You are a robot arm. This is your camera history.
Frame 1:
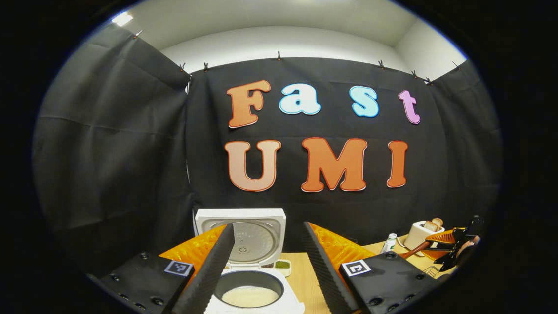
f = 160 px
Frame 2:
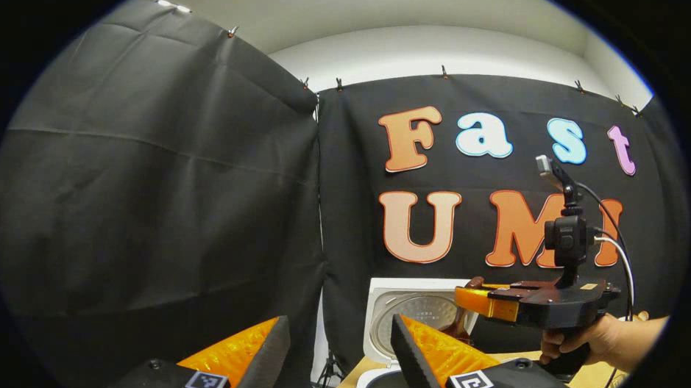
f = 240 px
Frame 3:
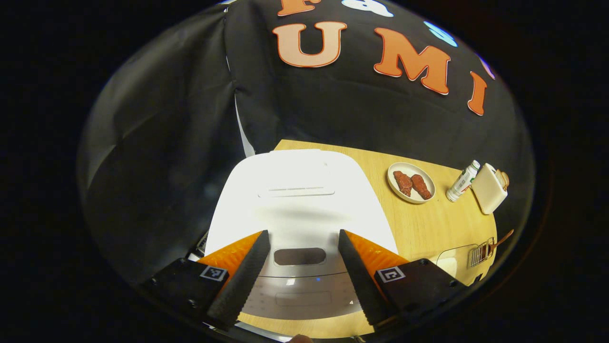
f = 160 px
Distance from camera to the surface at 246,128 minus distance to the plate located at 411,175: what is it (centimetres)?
About 29.1 cm.
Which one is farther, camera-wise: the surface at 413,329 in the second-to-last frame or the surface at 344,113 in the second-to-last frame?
The surface at 344,113 in the second-to-last frame.
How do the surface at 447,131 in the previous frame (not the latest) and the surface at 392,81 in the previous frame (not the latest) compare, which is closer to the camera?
It's the surface at 447,131 in the previous frame (not the latest).
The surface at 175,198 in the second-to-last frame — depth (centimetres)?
It's roughly 40.4 cm from the lens.
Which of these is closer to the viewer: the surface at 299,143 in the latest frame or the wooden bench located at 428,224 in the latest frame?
The wooden bench located at 428,224 in the latest frame is nearer the lens.
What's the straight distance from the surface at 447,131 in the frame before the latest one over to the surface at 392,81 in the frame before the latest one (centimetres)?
About 40.8 cm apart.
